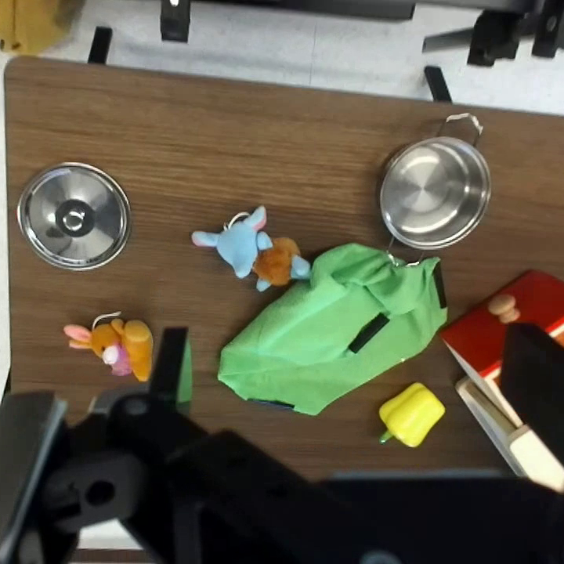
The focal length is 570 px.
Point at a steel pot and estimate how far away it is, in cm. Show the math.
Pixel: (436, 193)
Opposite edges: (385, 226), (484, 157)
Size in pixels = √((484 − 385)² + (226 − 157)²) = 121 px
Actual size ≈ 10.2 cm
Distance = focal length × actual size ÷ size in pixels = 570 × 10.2 ÷ 121 = 48.0 cm
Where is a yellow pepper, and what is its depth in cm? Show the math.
Pixel: (412, 413)
Opposite edges: (384, 442), (433, 393)
Size in pixels = √((433 − 384)² + (442 − 393)²) = 69 px
Actual size ≈ 7.5 cm
Distance = focal length × actual size ÷ size in pixels = 570 × 7.5 ÷ 69 = 62.0 cm
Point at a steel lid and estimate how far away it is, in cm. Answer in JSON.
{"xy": [73, 215], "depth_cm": 51.2}
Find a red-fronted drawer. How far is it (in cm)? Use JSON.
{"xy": [534, 302], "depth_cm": 55.1}
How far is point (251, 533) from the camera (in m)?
0.079
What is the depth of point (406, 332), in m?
0.579
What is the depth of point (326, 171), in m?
0.520
